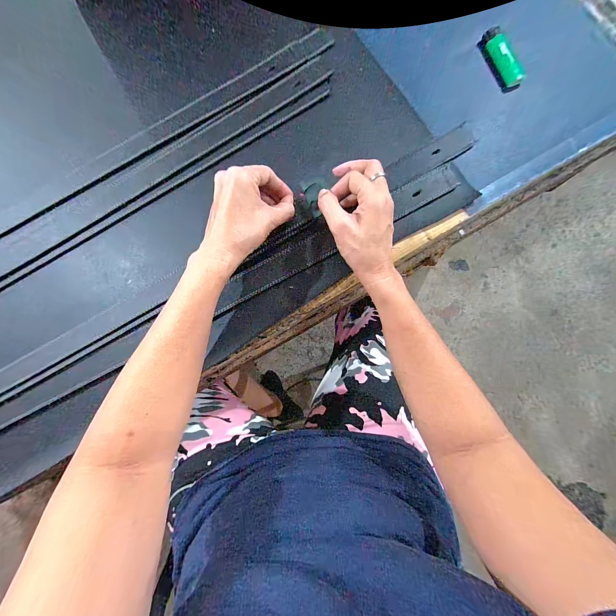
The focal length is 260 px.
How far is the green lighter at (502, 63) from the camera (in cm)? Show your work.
Endpoints: (486, 30), (517, 87)
Actual size: about 8.3 cm
Size in the image = sqrt((517 - 486)^2 + (87 - 30)^2) = 65 px
Distance = focal length * actual size / size in the image = 260 * 8.3 / 65 = 33.2 cm
